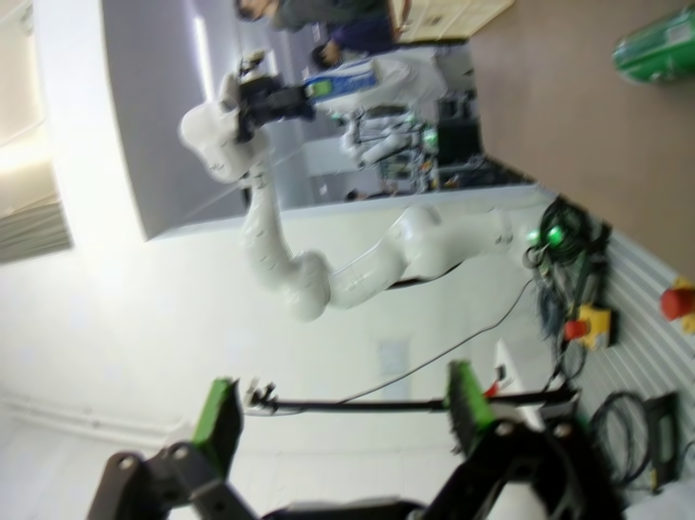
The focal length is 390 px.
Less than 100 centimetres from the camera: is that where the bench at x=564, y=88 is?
yes
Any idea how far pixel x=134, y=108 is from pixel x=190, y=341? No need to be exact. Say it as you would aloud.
one hundred forty-three centimetres
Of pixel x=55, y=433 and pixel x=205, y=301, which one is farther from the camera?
pixel x=55, y=433
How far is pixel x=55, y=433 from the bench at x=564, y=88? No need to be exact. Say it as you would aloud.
four hundred four centimetres
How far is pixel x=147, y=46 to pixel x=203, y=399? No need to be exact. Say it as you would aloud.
two hundred thirty-two centimetres
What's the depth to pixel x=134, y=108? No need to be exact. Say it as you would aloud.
one hundred eighty-nine centimetres
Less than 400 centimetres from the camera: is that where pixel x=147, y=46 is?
yes
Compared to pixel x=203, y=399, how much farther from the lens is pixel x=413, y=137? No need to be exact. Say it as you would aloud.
fifty-one centimetres
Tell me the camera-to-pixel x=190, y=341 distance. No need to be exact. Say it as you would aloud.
two hundred twenty-one centimetres
